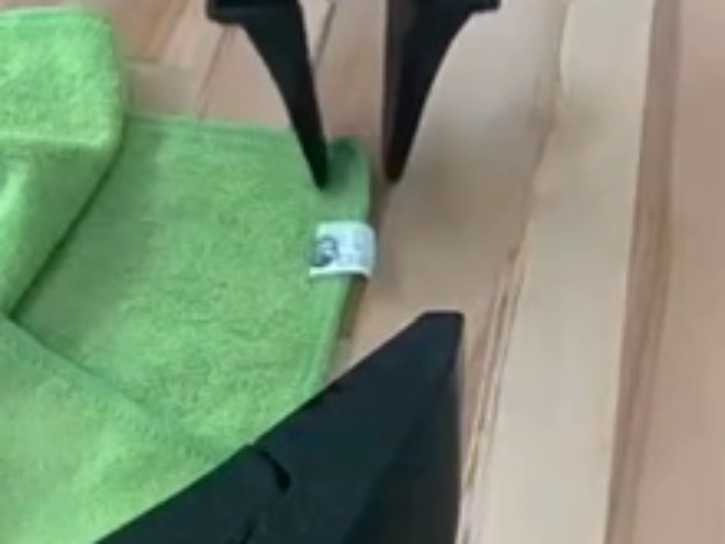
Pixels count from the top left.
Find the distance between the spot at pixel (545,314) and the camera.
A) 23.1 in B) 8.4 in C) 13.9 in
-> C)
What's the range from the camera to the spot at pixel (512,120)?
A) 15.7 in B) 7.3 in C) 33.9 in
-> A)
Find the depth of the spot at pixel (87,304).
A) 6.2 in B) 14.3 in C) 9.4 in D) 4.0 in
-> B)
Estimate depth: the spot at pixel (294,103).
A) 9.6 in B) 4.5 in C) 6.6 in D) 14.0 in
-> D)
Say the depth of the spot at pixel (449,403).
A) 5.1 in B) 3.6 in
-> B)
